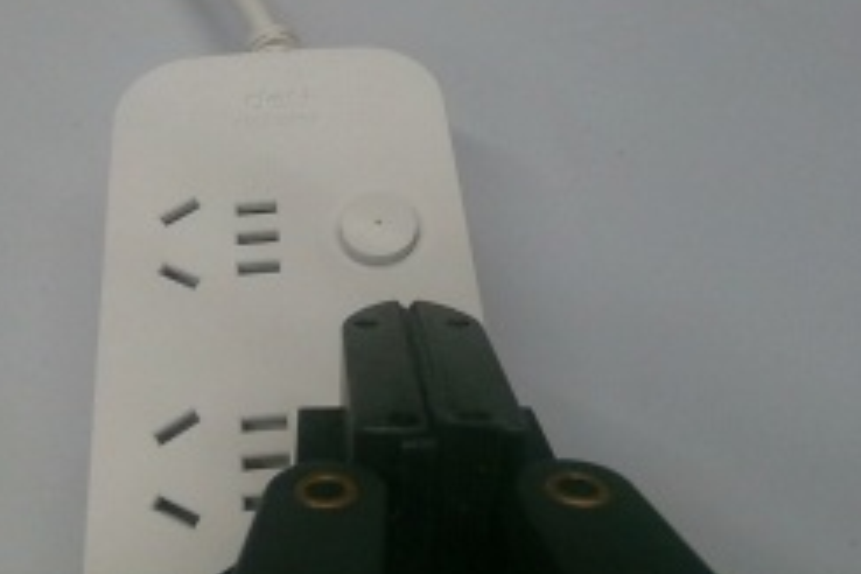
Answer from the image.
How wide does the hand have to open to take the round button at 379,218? 1.4 centimetres
